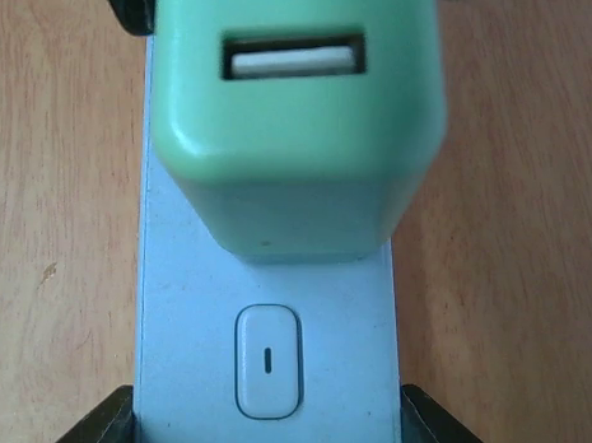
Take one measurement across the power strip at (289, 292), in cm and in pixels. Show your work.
Real size ≈ 4.3 cm
Edges: (139, 292), (392, 292)
Apparent size = 392 - 139 = 253 px
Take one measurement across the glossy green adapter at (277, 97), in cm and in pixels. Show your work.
Real size ≈ 2.5 cm
Edges: (153, 97), (443, 97)
Apparent size = 443 - 153 = 290 px
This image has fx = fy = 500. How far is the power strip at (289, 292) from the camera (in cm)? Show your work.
Depth = focal length × real size / apparent size = 500 × 4.3 / 253 = 8.5 cm
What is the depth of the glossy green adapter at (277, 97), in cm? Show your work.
Depth = focal length × real size / apparent size = 500 × 2.5 / 290 = 4.3 cm
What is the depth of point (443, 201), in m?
0.122
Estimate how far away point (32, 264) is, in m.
0.118
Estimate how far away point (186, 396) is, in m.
0.081
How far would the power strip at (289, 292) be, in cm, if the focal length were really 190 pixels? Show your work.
Depth = focal length × real size / apparent size = 190 × 4.3 / 253 = 3.2 cm
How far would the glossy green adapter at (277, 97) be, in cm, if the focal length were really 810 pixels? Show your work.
Depth = focal length × real size / apparent size = 810 × 2.5 / 290 = 7.0 cm
